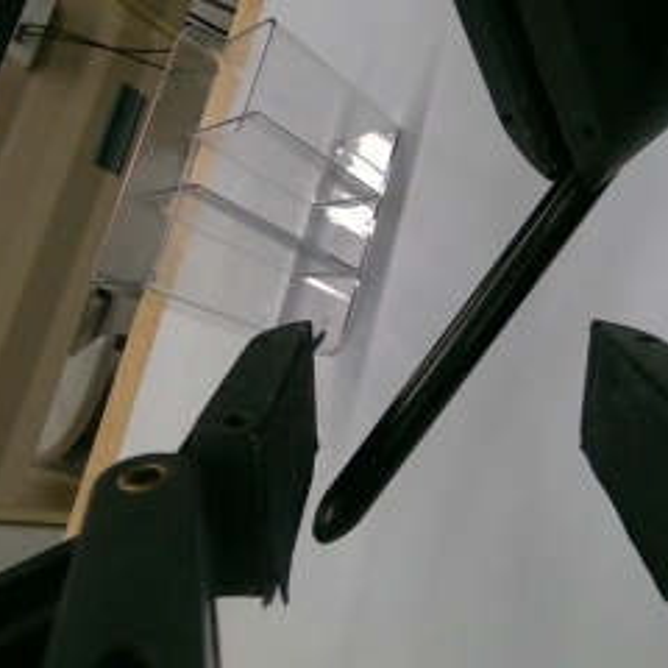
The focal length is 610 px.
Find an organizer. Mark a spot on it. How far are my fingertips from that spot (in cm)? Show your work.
Where the fingertips would meet: pixel (442, 373), depth ≈ 11.4 cm
Organizer: pixel (243, 224), depth ≈ 25.1 cm
Ahead = object depth - fingertip depth = 25.1 - 11.4 = 13.7 cm
Right of the fingertips ≈ -7.1 cm
Down from the fingertips ≈ -5.3 cm
Total distance = sqrt(ahead^2 + right^2 + down^2) = sqrt(13.7^2 + (-7.1)^2 + (-5.3)^2) = 16.3 cm
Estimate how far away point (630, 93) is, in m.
0.08
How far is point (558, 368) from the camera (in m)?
0.21
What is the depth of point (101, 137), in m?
1.39
